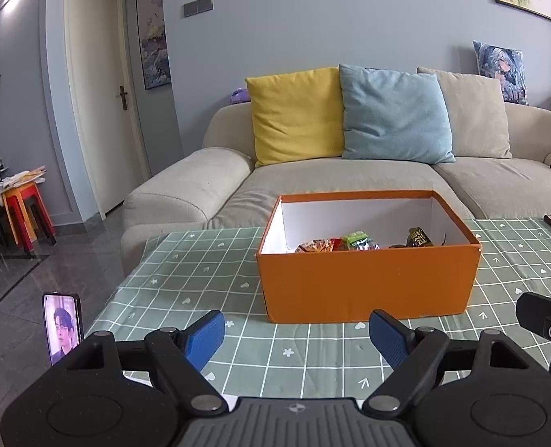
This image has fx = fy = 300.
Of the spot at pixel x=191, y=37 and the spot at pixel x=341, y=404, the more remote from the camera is the spot at pixel x=191, y=37.
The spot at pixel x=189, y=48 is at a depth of 1.425m.
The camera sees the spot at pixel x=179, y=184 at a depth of 0.922m.
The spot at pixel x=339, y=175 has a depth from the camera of 0.949m.
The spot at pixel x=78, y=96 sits 1.847m from the camera.
